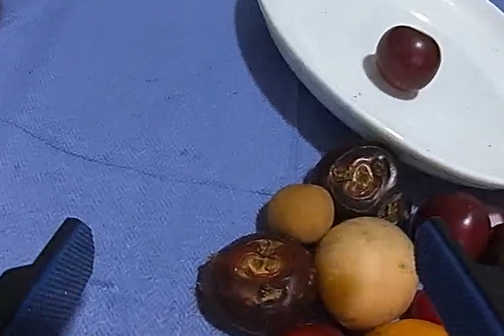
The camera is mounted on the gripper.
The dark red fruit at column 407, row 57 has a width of 4 cm.
